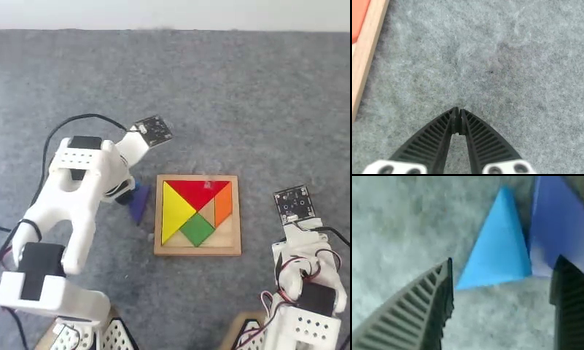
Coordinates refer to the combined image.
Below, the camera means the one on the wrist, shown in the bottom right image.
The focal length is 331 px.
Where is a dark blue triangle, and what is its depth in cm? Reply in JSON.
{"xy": [569, 234], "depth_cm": 12.8}
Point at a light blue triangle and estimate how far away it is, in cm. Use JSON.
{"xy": [498, 250], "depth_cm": 13.0}
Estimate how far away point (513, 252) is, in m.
0.128
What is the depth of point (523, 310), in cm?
14.7
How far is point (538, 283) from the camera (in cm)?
14.2
